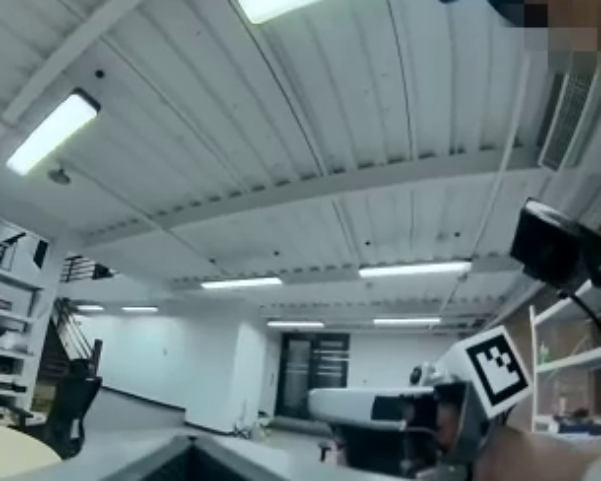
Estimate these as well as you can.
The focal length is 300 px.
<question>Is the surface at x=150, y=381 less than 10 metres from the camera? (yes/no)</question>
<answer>Yes.</answer>
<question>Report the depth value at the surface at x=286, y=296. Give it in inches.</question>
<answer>~229.2 inches.</answer>
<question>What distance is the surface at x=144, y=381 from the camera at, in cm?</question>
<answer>~494.9 centimetres.</answer>
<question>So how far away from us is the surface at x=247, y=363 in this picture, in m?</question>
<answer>~5.304 metres.</answer>
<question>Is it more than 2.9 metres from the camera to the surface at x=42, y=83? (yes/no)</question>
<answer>No.</answer>
